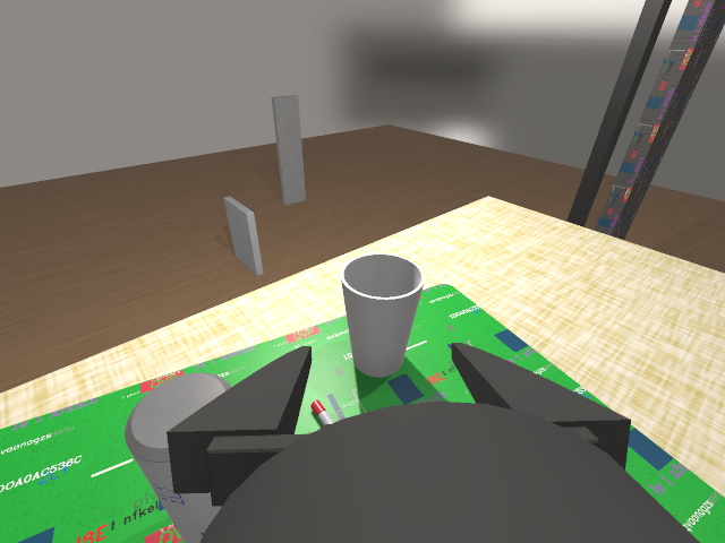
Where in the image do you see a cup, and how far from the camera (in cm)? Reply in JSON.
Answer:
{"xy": [381, 317], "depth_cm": 31.7}

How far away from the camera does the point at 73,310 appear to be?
1.855 m

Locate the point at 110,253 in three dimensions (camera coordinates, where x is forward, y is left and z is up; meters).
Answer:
(2.342, 1.651, 0.115)

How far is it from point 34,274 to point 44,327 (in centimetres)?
61.4

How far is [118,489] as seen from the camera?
27.7 cm

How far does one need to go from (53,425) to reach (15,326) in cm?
201.6

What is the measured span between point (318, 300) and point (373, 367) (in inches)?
5.97

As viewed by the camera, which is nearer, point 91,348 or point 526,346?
point 526,346

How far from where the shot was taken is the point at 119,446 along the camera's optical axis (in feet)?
1.006

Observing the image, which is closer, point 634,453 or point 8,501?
point 8,501

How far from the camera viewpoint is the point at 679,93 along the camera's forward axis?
3.858ft

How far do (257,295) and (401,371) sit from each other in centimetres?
22.8

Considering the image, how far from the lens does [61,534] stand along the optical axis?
0.252m

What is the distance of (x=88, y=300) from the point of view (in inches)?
75.91

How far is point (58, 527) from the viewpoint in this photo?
0.255 metres

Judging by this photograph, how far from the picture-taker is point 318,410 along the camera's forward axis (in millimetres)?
329

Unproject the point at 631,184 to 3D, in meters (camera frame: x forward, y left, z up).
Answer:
(1.306, -0.983, 0.317)

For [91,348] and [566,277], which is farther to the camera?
[91,348]
